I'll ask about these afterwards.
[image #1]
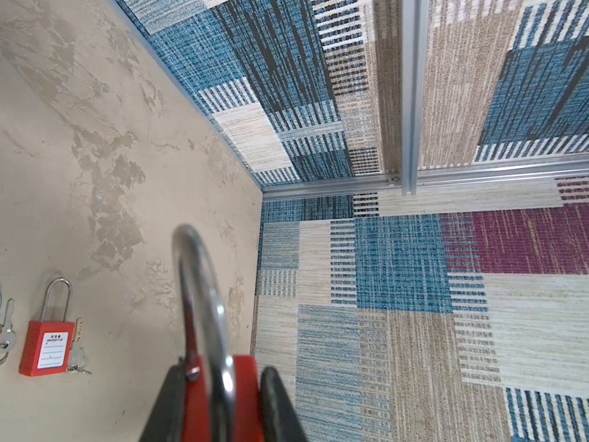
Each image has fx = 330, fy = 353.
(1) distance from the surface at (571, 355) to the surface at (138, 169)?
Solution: Around 81.5 cm.
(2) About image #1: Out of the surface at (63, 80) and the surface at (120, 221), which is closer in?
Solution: The surface at (63, 80).
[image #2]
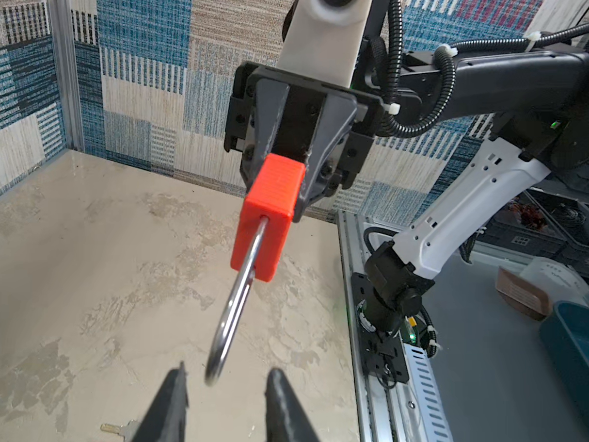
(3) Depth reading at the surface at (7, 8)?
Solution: Around 49.7 cm.
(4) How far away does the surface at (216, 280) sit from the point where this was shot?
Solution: Around 58.8 cm.
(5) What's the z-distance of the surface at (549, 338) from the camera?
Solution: Around 70.9 cm.
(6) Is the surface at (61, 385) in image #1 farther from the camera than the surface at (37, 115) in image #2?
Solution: No.
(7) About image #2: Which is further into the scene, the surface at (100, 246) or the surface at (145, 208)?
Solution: The surface at (145, 208).
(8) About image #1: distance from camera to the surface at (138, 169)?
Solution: Around 43.9 cm.
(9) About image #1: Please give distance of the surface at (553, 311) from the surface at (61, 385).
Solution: Around 84.2 cm.
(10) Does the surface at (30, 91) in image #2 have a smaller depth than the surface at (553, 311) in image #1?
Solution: Yes.
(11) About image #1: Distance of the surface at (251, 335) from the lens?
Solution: Around 81.3 cm.
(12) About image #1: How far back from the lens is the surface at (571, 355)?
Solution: Around 71.6 cm.
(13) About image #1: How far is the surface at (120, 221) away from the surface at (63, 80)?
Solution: Around 17.5 cm.
